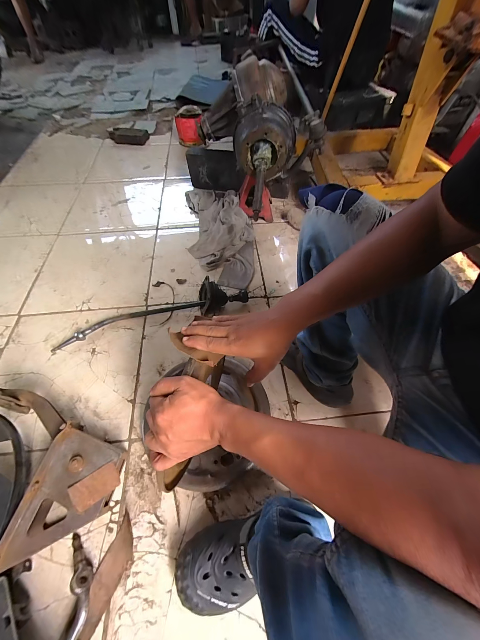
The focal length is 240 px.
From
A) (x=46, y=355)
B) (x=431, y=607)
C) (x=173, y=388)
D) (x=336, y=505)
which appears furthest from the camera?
(x=46, y=355)

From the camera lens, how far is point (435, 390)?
30.0 centimetres

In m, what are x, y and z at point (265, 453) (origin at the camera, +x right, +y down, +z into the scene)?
(0.025, 0.133, 0.239)

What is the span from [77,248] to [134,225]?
9.71 inches

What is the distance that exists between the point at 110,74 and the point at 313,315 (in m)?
2.59

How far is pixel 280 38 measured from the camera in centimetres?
105.7

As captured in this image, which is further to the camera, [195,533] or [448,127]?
[448,127]

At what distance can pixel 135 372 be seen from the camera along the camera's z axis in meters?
0.67

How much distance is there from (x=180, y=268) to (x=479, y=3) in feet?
3.02

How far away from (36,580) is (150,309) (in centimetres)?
61.0

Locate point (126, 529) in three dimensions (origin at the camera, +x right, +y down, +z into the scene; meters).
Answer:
(-0.228, 0.422, 0.485)

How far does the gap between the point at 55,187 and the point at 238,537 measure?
144.8 cm

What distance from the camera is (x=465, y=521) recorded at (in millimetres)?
145

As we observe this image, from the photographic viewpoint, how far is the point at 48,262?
2.814 ft

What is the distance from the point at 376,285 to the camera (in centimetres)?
30.8

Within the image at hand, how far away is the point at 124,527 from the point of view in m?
0.49

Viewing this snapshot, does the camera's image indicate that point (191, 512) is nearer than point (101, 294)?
Yes

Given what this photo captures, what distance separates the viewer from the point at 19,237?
90.2cm

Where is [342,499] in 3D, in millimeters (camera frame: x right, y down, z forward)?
(80, 139, 187)

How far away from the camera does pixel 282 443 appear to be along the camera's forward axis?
0.23m

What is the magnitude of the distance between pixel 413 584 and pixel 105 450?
0.54 metres

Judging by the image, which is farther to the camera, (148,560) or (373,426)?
(373,426)

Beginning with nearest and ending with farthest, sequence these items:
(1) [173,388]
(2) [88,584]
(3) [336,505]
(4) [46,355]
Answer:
(3) [336,505]
(1) [173,388]
(2) [88,584]
(4) [46,355]
